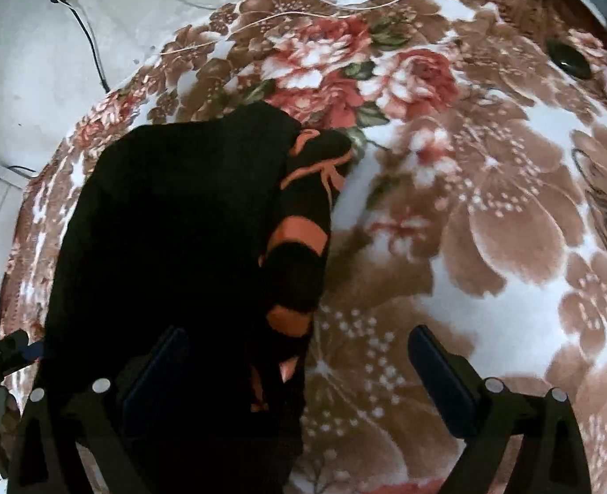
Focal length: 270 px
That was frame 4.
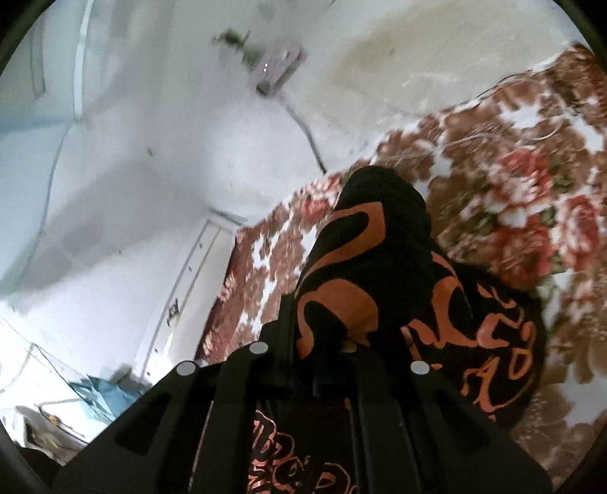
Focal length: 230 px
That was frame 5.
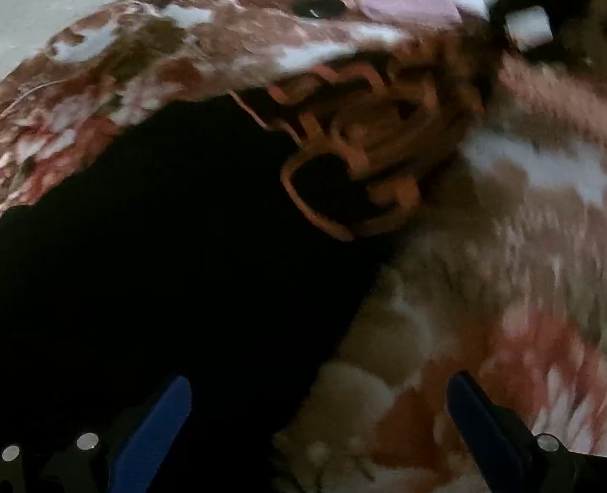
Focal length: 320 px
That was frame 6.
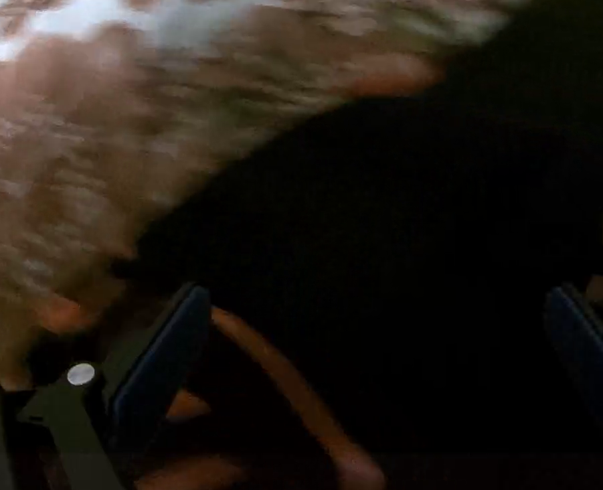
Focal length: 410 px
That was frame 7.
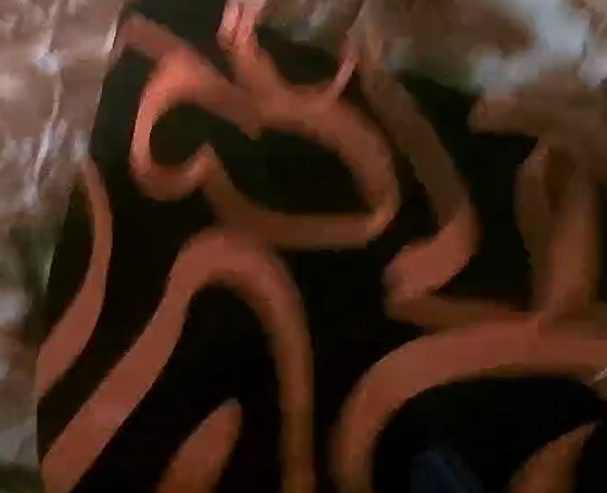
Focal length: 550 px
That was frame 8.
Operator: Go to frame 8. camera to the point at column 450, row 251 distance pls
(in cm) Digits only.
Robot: 16.8
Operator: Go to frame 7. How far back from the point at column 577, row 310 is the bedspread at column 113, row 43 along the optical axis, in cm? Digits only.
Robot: 11.5
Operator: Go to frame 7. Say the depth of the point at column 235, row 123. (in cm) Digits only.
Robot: 18.8
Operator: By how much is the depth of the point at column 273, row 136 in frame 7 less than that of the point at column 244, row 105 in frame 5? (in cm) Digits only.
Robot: 45.8
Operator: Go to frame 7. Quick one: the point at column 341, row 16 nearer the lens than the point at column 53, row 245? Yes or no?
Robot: No.
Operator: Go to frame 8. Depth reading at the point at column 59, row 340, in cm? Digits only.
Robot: 14.1
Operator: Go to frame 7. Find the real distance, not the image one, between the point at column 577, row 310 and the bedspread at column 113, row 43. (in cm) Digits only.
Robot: 25.7
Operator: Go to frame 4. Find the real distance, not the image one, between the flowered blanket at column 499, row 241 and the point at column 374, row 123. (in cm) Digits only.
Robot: 16.3
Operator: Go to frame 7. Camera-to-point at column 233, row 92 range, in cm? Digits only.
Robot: 19.6
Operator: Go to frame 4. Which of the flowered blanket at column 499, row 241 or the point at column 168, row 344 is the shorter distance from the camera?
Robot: point at column 168, row 344
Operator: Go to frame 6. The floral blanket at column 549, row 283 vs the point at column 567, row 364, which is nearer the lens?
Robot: point at column 567, row 364
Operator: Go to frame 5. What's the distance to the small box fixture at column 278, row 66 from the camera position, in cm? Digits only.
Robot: 46.7
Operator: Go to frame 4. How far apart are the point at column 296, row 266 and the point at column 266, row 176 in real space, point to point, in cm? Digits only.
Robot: 6.9
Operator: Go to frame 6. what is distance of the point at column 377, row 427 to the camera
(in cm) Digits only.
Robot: 12.5
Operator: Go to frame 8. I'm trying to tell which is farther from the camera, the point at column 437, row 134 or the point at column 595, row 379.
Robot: point at column 437, row 134
